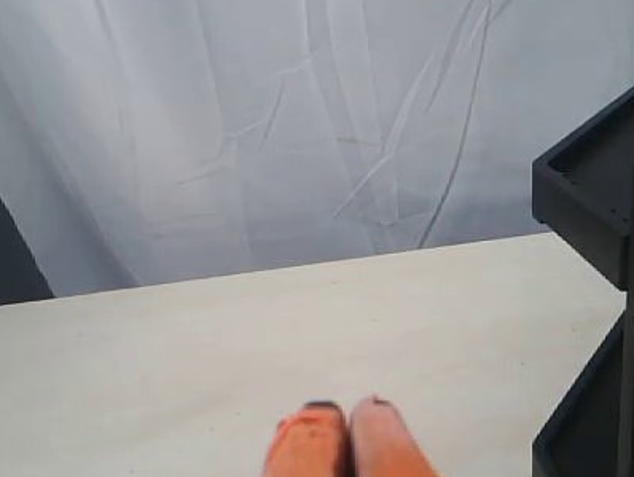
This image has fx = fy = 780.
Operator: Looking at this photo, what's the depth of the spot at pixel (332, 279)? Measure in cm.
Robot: Maybe 67.6 centimetres.
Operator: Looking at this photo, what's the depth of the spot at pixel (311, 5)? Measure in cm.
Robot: Maybe 69.8 centimetres.
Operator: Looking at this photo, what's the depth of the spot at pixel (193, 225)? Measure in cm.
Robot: Maybe 78.9 centimetres.
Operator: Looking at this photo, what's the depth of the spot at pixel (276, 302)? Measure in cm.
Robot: Maybe 65.1 centimetres.
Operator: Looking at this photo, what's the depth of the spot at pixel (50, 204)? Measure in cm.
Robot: Maybe 77.1 centimetres.
